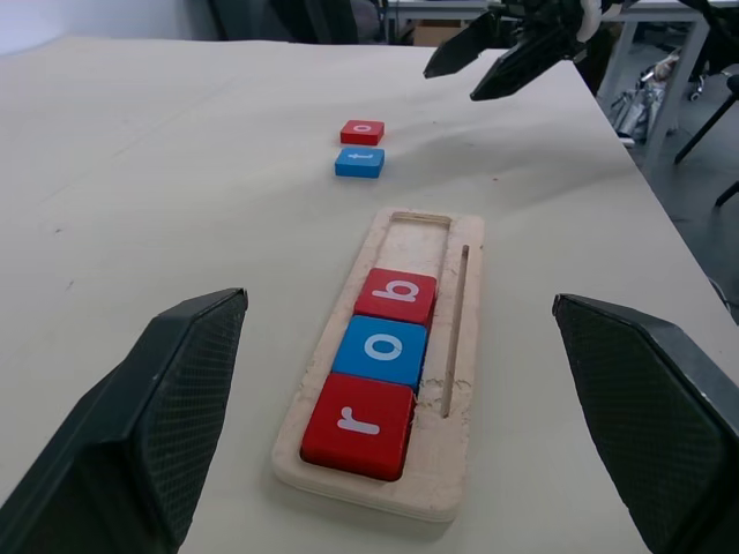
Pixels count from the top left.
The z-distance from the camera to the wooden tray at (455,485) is 143 millimeters.
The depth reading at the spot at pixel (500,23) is 346 millimeters.
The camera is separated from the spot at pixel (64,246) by 270 millimeters.
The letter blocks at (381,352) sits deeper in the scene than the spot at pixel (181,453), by 112 millimeters.
